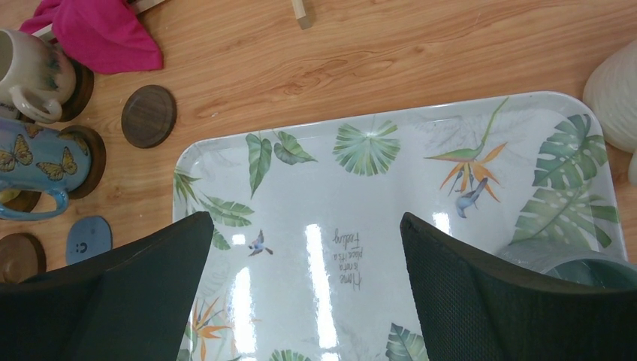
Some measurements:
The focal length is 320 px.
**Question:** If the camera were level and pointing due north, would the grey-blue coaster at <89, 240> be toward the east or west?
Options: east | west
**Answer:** west

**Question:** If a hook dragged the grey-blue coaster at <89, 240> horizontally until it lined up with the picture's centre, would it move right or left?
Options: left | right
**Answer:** right

